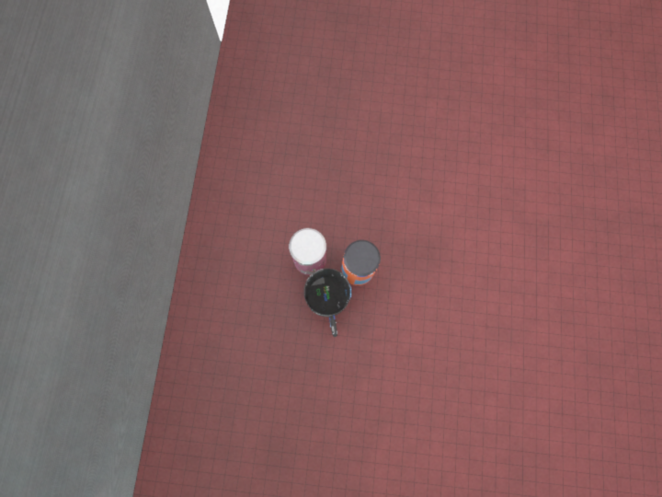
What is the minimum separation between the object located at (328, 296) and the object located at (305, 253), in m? 0.007
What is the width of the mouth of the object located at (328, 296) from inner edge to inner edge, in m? 0.085
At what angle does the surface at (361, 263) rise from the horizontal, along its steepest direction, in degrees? 0
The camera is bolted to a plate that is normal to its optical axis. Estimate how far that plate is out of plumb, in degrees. 77
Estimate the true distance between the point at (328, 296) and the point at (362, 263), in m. 0.137
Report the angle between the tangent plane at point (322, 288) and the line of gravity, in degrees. 90
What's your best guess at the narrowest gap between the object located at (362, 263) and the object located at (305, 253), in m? 0.033
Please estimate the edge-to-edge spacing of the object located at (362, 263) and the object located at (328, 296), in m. 0.006
